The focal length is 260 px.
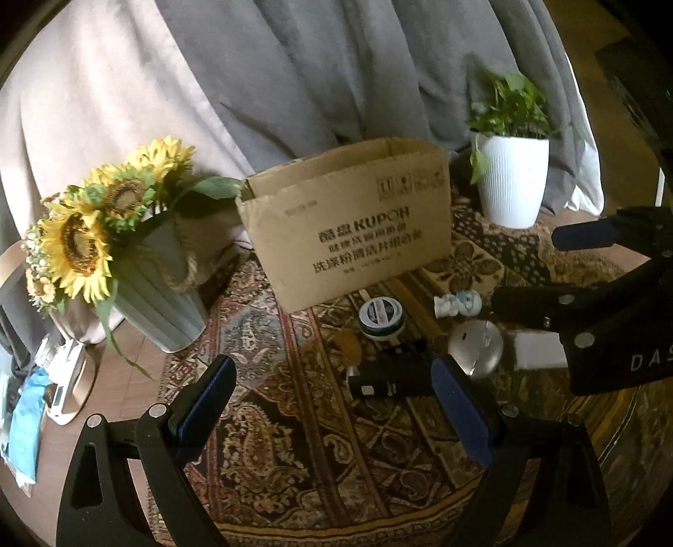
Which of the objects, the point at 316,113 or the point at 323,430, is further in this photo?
the point at 316,113

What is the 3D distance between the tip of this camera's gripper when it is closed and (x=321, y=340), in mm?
139

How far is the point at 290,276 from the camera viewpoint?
0.901 feet

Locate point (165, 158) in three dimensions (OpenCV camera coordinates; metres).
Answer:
(-0.194, -0.146, 0.227)

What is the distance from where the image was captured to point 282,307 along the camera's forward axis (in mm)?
299

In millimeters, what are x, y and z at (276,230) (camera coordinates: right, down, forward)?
(-55, -52, 240)

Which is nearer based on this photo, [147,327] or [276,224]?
[276,224]

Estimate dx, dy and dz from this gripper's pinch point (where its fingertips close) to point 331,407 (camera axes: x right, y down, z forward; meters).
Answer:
(-0.002, 0.069, 0.072)

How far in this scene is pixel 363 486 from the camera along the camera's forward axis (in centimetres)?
14.3

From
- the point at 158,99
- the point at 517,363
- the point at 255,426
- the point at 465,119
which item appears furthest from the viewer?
the point at 465,119

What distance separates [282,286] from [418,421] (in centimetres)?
19.2

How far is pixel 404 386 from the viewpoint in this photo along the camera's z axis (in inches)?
7.36

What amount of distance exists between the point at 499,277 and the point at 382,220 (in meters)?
0.16

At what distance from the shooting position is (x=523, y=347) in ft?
0.59

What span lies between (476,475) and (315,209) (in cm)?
26.1

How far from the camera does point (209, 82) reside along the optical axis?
285 mm

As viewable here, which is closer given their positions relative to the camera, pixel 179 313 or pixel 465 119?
pixel 179 313

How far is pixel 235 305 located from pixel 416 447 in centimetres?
30.0

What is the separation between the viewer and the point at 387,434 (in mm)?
172

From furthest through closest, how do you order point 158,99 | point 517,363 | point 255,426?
point 158,99
point 255,426
point 517,363

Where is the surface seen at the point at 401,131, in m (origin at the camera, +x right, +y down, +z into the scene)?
(0.105, -0.237, 0.341)

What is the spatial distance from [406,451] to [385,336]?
0.11 metres

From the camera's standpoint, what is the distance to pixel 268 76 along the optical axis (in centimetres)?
25.7

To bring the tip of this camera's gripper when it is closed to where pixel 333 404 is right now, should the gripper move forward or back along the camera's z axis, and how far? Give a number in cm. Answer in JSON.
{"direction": "forward", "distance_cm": 7.4}

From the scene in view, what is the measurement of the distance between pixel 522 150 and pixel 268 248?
354 millimetres

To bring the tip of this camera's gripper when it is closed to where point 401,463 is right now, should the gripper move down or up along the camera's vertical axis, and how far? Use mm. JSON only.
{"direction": "down", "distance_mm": 93}

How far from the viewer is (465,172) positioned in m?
0.43
